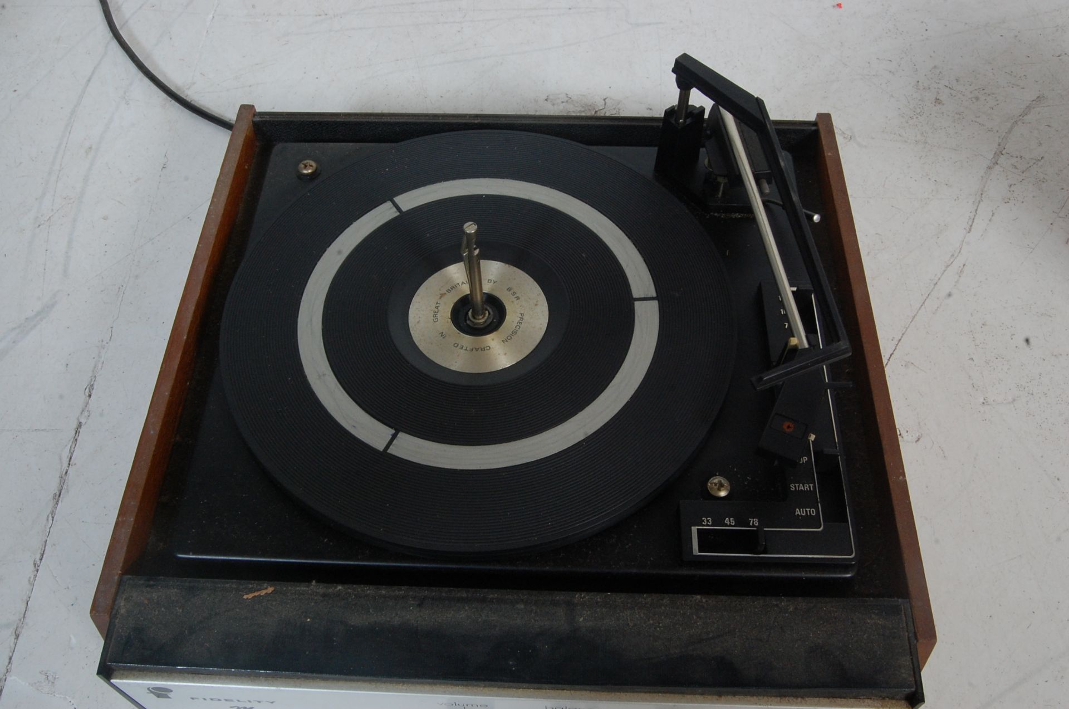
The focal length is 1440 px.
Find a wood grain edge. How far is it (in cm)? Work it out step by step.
Pixel: (872, 374)
Endpoints: (821, 113), (923, 661)
Size in pixels = √((923 − 821)² + (661 − 113)²) = 557 px
Physical size ≈ 29.0 cm
Distance from the camera = focal length × physical size ÷ size in pixels = 1440 × 29.0 ÷ 557 = 75.0 cm
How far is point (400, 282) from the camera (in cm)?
76.1
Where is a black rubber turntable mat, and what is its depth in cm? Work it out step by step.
Pixel: (498, 409)
Endpoints: (225, 370), (729, 323)
Size in pixels = √((729 − 225)² + (370 − 323)²) = 506 px
Physical size ≈ 25.6 cm
Distance from the camera = focal length × physical size ÷ size in pixels = 1440 × 25.6 ÷ 506 = 72.9 cm
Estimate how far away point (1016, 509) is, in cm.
80.3
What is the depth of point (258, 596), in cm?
66.9
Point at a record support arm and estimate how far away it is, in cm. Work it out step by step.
Pixel: (798, 220)
Endpoints: (689, 57), (829, 361)
Size in pixels = √((829 − 689)² + (361 − 57)²) = 335 px
Physical size ≈ 17.1 cm
Distance from the camera = focal length × physical size ÷ size in pixels = 1440 × 17.1 ÷ 335 = 73.5 cm
